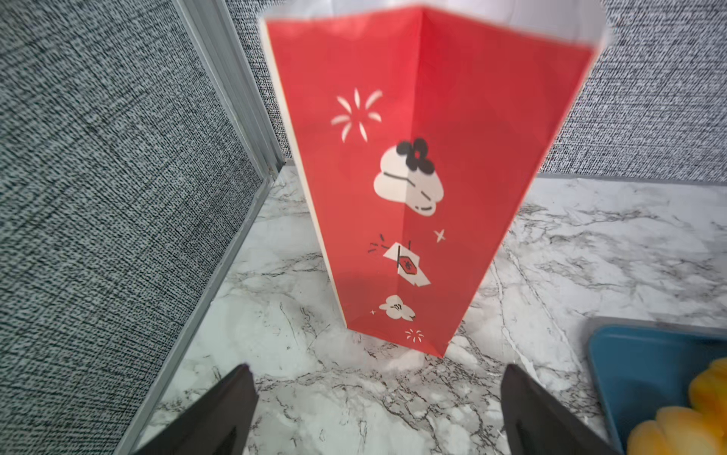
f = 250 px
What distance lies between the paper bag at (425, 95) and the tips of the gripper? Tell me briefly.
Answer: Something like 9.9 centimeters.
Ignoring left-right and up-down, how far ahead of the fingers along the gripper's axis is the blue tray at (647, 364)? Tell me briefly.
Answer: About 9.2 centimeters.
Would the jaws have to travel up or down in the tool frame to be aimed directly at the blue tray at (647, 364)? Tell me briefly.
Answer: Shift down.
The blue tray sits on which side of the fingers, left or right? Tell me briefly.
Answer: Right!
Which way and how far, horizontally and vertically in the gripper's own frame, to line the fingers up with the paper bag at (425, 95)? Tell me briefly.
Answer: Move 2.0 centimeters right and 8.8 centimeters up.
